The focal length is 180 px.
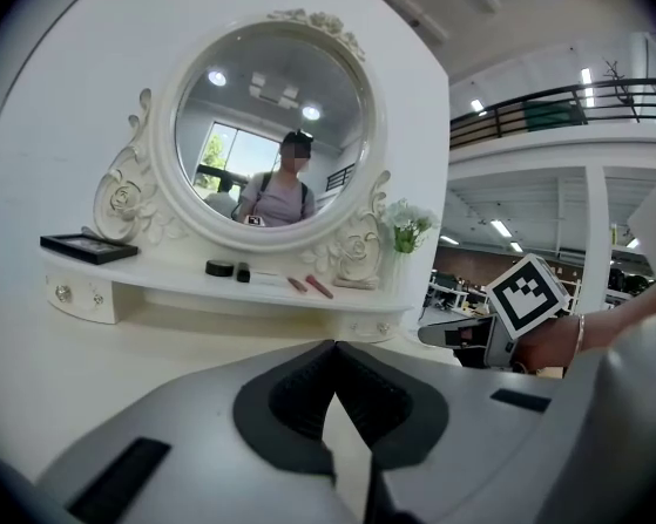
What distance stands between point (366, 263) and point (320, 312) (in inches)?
6.72

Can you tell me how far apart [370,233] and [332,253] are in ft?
0.39

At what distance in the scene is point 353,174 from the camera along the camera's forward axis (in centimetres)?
39.8

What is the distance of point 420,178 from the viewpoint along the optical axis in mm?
531

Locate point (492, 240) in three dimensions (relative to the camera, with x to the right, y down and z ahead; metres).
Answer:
(4.364, -0.519, 3.637)

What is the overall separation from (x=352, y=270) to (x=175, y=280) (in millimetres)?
365

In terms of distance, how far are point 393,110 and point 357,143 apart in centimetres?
21.2

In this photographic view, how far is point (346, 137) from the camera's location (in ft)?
1.28

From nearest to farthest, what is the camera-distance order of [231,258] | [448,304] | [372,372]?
[372,372], [231,258], [448,304]

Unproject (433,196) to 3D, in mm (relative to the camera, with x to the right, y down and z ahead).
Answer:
(402, -248, 584)

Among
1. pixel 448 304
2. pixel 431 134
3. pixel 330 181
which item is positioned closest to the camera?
pixel 330 181

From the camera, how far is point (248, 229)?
1.033ft

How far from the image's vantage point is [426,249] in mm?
611

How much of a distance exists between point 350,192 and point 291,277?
0.23 m

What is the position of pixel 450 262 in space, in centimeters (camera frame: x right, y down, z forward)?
(369.2, 2.8, 470.4)

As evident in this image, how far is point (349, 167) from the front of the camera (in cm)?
40.2

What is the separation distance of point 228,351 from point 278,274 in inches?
7.15

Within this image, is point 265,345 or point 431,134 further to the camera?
point 431,134

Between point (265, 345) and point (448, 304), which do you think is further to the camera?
point (448, 304)

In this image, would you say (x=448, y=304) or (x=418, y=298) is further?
(x=448, y=304)

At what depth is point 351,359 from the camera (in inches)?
3.52

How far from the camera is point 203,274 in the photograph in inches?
10.35

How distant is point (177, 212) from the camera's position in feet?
0.83
